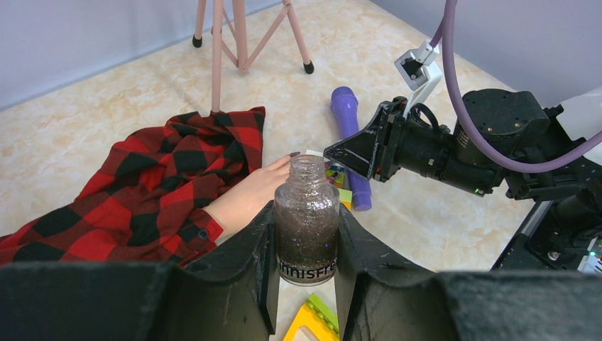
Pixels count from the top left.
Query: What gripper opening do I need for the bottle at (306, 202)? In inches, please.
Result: It's about 0.9 inches across.
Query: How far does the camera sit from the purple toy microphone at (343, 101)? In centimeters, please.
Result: That's 53.4 centimeters.
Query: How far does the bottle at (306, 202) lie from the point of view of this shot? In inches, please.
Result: I'd estimate 4.0 inches.
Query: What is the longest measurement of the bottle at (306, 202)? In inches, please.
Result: It measures roughly 1.9 inches.
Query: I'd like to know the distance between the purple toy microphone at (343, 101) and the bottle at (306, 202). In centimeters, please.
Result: Looks like 45.6 centimeters.
